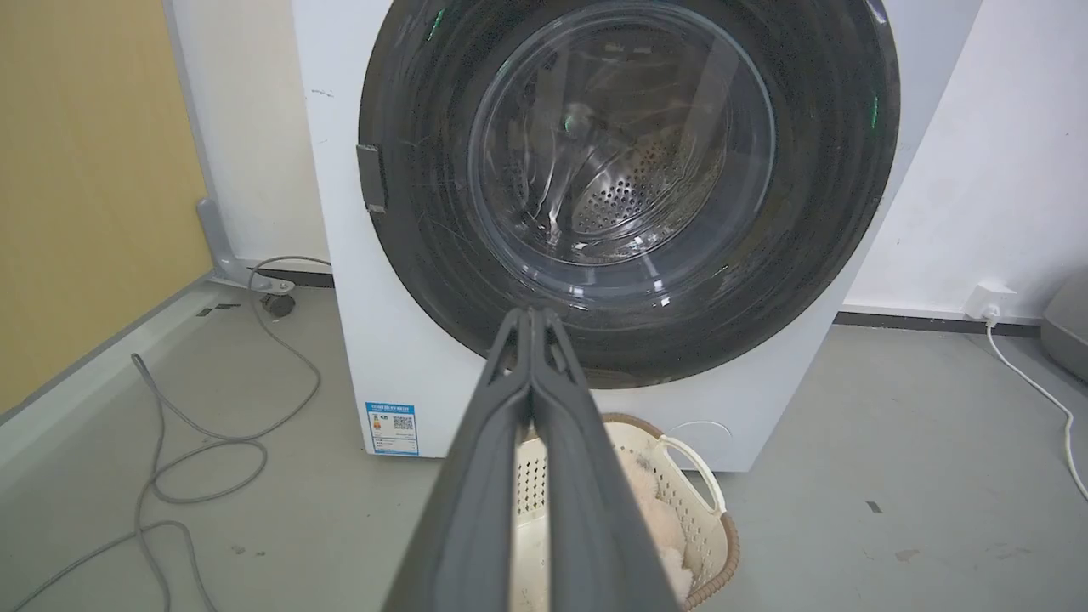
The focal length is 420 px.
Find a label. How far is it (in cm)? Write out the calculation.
Location: (391, 417)
Edge pixels: (369, 428), (416, 428)
Size in the image = 416 - 369 = 47 px
True size ≈ 7.1 cm
Distance = focal length × true size / size in the image = 420 × 7.1 / 47 = 63.4 cm
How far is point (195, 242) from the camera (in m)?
0.94
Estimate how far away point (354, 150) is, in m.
0.41
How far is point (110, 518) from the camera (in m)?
0.56
